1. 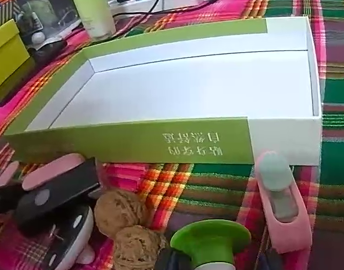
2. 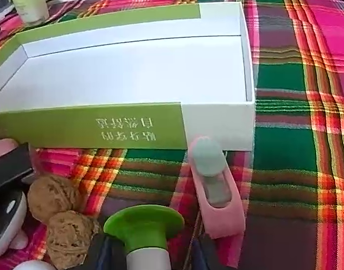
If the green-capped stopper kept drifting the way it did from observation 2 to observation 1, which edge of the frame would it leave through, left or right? right
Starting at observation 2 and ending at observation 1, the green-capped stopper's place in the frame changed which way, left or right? right
